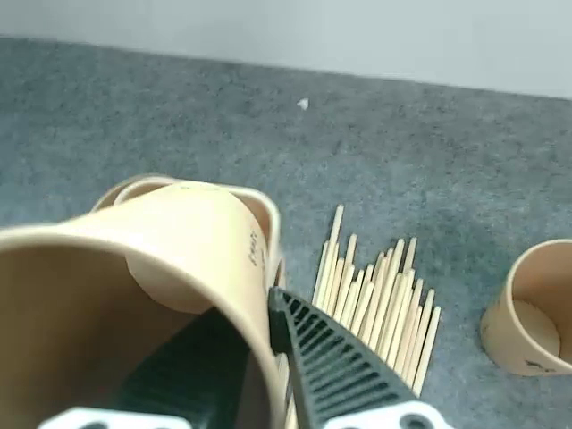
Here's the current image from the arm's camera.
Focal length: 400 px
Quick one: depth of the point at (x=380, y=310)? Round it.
0.30 m
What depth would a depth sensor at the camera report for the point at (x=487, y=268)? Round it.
0.32 m
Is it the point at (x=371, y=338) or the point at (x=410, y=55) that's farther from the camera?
the point at (x=410, y=55)
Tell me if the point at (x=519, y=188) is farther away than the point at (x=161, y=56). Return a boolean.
false
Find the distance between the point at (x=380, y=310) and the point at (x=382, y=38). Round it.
0.26 m
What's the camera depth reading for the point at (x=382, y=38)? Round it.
0.39 m
